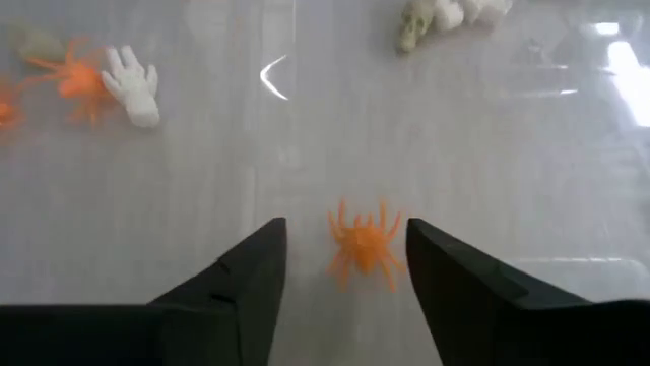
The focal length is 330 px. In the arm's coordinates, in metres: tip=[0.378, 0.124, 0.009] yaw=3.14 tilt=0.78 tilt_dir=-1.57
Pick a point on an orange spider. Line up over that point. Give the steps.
Orange spider: at (362, 240)
Going straight down, the gripper lands at: (352, 244)
Error right in the image ≈ 0.003 m
Error up in the image ≈ 0.001 m
Image right, in the arm's axes = (cos(yaw), sin(yaw)) = (cos(3.14), sin(3.14)) = (-1.000, 0.002)
Image up, in the arm's axes = (-sin(yaw), cos(yaw)) = (-0.002, -1.000)
Move = error right × image right + error up × image up = 0.003 × (-1.000, 0.002) + 0.001 × (-0.002, -1.000) = (-0.003, -0.001) m
New position = tip + move = (0.378, 0.124) + (-0.003, -0.001) = (0.375, 0.123) m
Distance to move = √((-0.003)² + (-0.001)²) = 0.003 m
Already lined up (within 0.02 m)? 0.003 < 0.02, so yes
